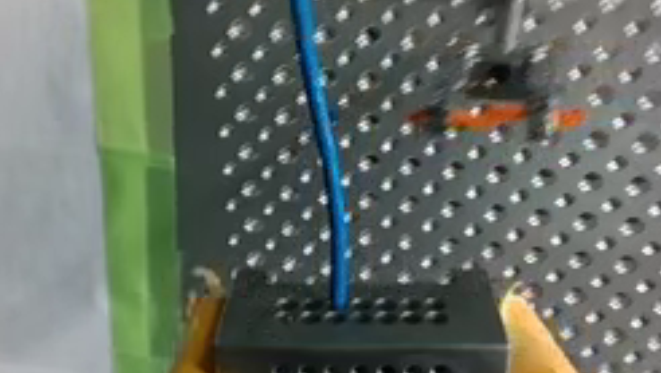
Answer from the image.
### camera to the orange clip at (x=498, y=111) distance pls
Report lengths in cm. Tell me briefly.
Roughly 35 cm from the viewpoint.

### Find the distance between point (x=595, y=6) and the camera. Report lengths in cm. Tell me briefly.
I'd say 33 cm.

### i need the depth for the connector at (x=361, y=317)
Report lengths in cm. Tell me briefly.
Roughly 13 cm.

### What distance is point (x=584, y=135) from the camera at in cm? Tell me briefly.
It's roughly 35 cm from the lens.

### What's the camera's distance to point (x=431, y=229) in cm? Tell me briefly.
Estimated at 39 cm.

